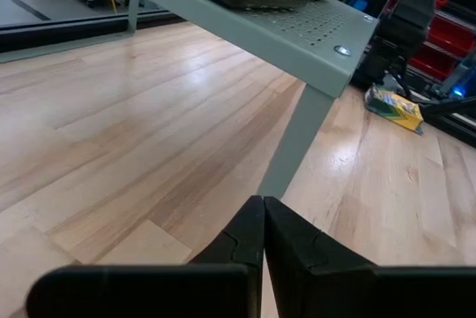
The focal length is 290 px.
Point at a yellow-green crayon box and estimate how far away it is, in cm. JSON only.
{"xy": [385, 102], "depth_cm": 51.1}
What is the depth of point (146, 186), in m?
0.235
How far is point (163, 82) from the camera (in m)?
0.367
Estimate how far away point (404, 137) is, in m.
0.483
